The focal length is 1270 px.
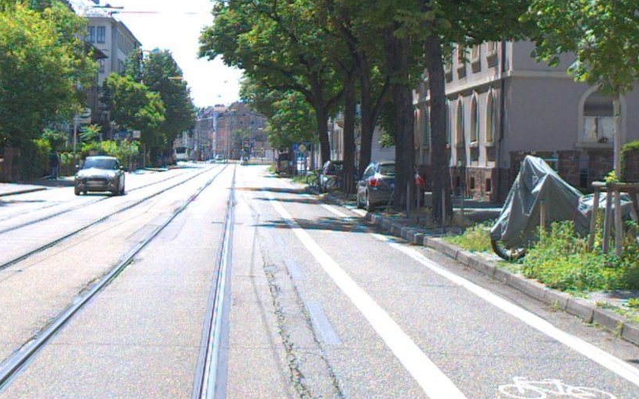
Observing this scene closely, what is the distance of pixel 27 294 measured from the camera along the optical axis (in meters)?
14.0

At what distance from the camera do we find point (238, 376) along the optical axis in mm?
9040

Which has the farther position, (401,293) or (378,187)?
(378,187)

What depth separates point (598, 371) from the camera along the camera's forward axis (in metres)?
9.87

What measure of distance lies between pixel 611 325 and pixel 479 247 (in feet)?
28.0

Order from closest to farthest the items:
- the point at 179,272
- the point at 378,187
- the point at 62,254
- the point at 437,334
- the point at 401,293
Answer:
the point at 437,334 → the point at 401,293 → the point at 179,272 → the point at 62,254 → the point at 378,187

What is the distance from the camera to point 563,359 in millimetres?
10561

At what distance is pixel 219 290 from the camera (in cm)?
1521

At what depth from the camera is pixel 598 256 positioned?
52.4 ft

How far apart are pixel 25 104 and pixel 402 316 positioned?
56.1m

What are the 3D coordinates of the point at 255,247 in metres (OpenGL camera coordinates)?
(-1.13, -0.80, -22.30)

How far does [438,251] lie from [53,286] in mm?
9052

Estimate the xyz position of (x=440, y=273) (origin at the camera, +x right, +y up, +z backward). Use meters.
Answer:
(1.74, -1.02, -18.47)

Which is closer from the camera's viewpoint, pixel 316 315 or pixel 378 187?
pixel 316 315

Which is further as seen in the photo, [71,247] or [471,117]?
[471,117]

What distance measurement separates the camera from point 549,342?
37.9 ft

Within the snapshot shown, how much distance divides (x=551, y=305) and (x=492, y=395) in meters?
6.11

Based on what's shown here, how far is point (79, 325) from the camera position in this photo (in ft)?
37.8

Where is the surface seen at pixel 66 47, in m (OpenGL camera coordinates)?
(-14.36, 8.24, -71.31)

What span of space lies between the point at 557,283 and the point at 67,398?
8.46m

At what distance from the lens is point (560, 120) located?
4145cm

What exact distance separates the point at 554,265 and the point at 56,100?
177 feet

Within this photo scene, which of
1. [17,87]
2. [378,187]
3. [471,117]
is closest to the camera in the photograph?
[378,187]
